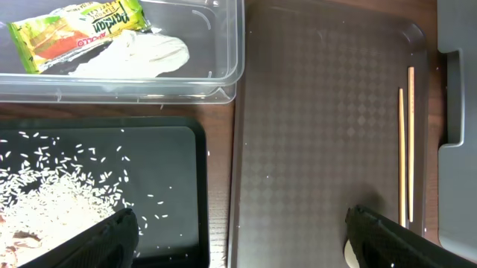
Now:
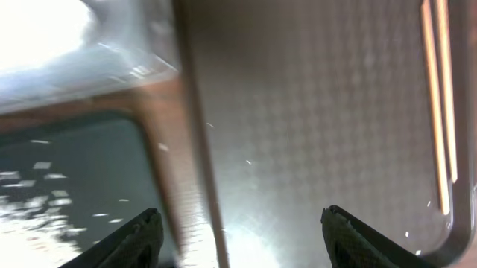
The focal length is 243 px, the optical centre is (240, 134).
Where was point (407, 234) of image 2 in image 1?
hidden
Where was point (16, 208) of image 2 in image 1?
[86, 176]
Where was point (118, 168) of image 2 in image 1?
[172, 162]
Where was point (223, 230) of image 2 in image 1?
[238, 226]
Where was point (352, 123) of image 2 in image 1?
[344, 163]
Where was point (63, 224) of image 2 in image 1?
[118, 197]
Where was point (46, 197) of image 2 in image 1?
[111, 173]
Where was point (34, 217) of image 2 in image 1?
[98, 187]
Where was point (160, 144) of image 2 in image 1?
[207, 150]
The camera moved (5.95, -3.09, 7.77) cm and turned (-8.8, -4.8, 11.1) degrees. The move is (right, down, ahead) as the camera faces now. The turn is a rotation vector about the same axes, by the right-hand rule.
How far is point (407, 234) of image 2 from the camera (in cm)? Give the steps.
Same point in image 1: hidden, so can't triangulate
Depth by eye ≈ 28.1 cm
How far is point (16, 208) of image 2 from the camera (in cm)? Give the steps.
Same point in image 1: (86, 176)
Lens distortion: small
Corrected for the turn = (86, 176) rotated by (8.8, 4.8, -11.1) degrees = (123, 162)
Shift in x = 123 − 16 = 107 px
Pixels from centre = 123 − 240 = -117 px
Depth = (focal length × move right − pixels from centre × move ahead) / shift = (243 × 5.95 − (-117) × 7.77) / 107 = (1445.85 − (-909.09)) / 107 = 2354.94 / 107 = 22.0 cm
